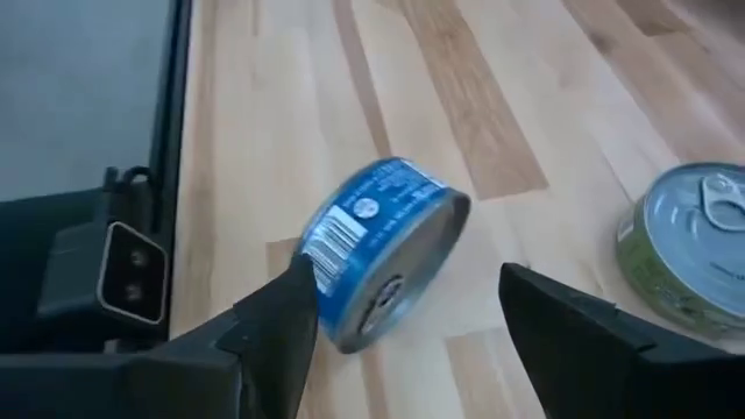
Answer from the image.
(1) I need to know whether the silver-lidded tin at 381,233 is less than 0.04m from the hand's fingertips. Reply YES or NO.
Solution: YES
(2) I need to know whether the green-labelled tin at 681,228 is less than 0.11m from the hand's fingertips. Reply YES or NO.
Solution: NO
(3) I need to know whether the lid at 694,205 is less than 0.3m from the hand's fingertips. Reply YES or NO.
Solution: YES
